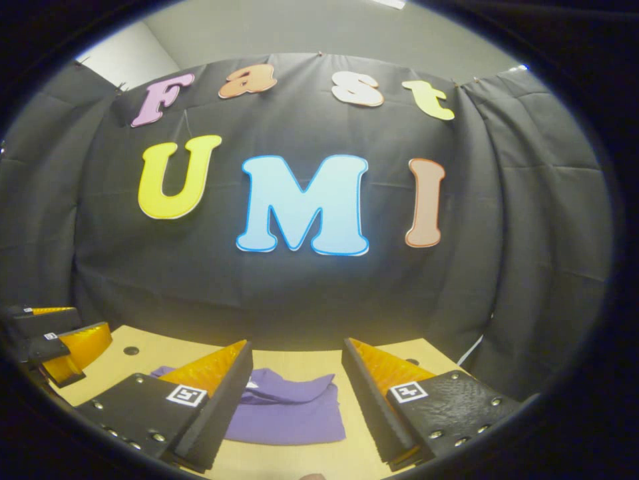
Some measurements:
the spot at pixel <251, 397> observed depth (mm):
305
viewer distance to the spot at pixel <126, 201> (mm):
493
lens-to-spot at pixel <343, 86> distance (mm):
593
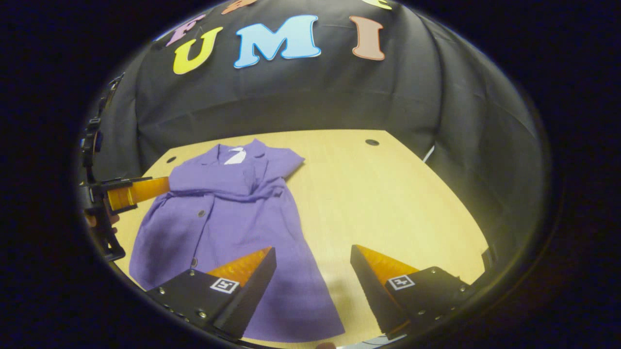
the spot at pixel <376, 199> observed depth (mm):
295
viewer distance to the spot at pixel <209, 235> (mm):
210
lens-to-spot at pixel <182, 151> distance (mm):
560
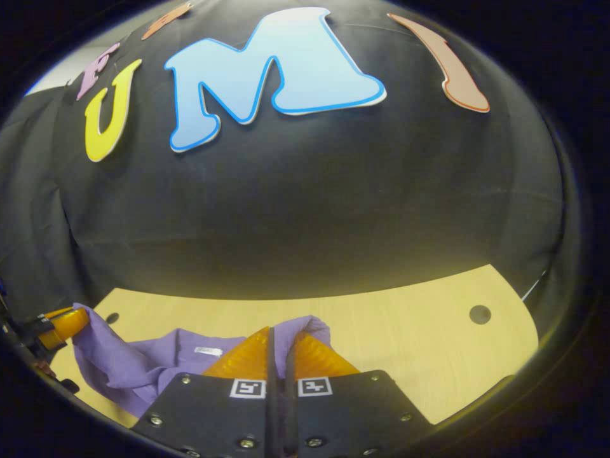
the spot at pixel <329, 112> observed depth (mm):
222
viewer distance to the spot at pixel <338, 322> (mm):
299
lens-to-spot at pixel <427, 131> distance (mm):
222
